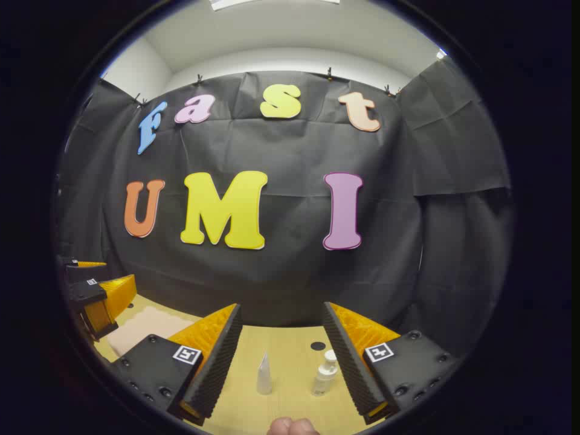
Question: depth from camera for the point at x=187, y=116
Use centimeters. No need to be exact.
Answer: 79 cm

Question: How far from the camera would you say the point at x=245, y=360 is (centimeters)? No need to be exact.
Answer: 46 cm

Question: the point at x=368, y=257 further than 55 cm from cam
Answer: yes

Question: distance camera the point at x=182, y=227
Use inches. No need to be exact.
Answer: 29 in

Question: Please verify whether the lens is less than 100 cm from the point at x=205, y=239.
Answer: yes

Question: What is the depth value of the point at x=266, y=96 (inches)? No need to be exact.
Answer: 31 in

